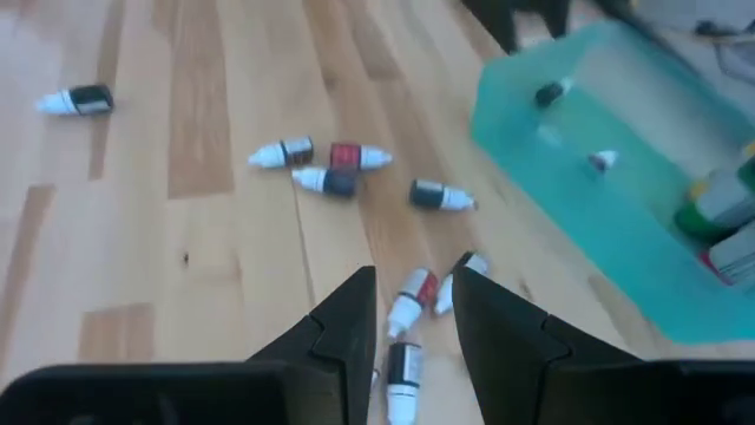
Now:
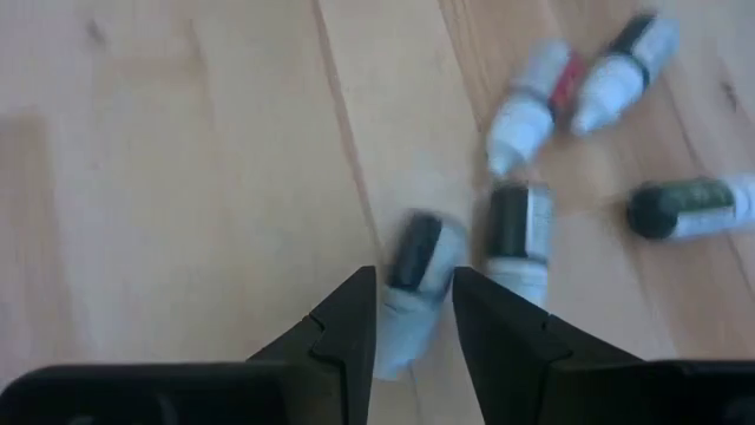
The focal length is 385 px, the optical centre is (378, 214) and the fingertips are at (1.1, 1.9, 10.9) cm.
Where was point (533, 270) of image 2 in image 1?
[410, 391]
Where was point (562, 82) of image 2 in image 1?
[423, 289]
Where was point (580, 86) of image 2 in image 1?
[437, 290]
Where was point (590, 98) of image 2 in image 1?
[441, 296]
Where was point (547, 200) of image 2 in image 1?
[417, 352]
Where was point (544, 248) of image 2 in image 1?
[416, 378]
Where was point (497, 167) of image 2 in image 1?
[392, 334]
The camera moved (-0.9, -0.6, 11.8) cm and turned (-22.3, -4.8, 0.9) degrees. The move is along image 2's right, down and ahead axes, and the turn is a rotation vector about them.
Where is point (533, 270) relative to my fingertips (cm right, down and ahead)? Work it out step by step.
Match in image 1: (410, 391)
Lens distortion: small
Without the rotation = (410, 391) rotated by (22.3, 4.8, -0.9) degrees = (440, 230)
Disparity in x = 440 - 533 = -93 px
Pixels from centre = 440 - 378 = 62 px
Depth = (focal length * move right - pixels from centre * move ahead) / disparity = (385 * (-0.9) - 62 * 11.8) / (-93) = (-346.5 - 731.6) / (-93) = -1078.1 / (-93) = 11.6 cm
Right of the camera = (x - centre x) * depth / focal length = (533 - 378) * 11.6 / 385 = 4.7 cm
Down from the camera = (y - centre y) * depth / focal length = (270 - 214) * 11.6 / 385 = 1.7 cm
Offset = (right, down, depth) - fingertips = (4.7, 1.7, 11.6) - (1.1, 1.9, 10.9) = (3.6, -0.2, 0.7) cm
If I closed now, would that point be between the fingertips? maybe
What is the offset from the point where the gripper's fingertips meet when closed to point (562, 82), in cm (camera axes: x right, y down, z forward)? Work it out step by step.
Match in image 1: (423, 289)
Lens distortion: small
Without the rotation = (423, 289) rotated by (22.3, 4.8, -0.9) degrees = (457, 136)
Disparity in x = 457 - 562 = -105 px
Pixels from centre = 457 - 378 = 79 px
Depth = (focal length * move right - pixels from centre * move ahead) / disparity = (385 * (-0.9) - 79 * 11.8) / (-105) = (-346.5 - 932.2) / (-105) = -1278.7 / (-105) = 12.2 cm
Right of the camera = (x - centre x) * depth / focal length = (562 - 378) * 12.2 / 385 = 5.8 cm
Down from the camera = (y - centre y) * depth / focal length = (82 - 214) * 12.2 / 385 = -4.2 cm
Offset = (right, down, depth) - fingertips = (5.8, -4.2, 12.2) - (1.1, 1.9, 10.9) = (4.7, -6.1, 1.3) cm
If I closed now, would that point be between the fingertips? no
